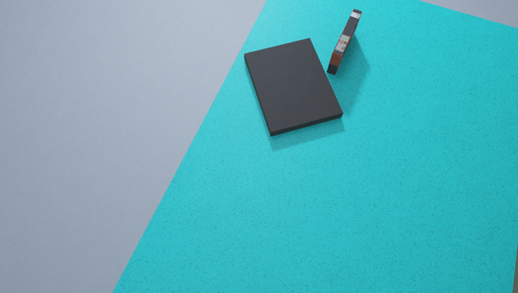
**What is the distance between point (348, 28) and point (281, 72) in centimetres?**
18

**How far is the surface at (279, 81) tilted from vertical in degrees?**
90

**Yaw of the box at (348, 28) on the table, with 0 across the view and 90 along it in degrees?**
65

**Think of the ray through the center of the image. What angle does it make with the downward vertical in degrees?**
23

